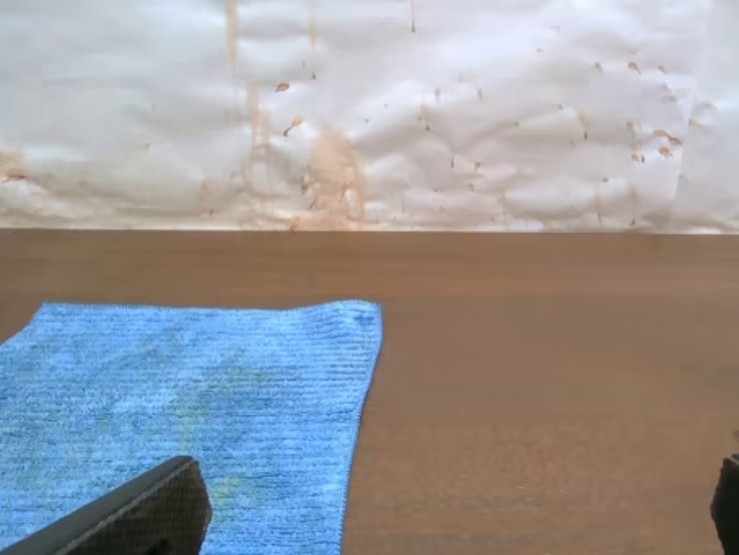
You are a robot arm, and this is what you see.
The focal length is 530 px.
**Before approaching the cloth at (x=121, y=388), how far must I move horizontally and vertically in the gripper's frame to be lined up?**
Left: 0.245 meters, down: 0.150 meters

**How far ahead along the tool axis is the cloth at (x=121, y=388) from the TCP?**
Around 0.216 meters

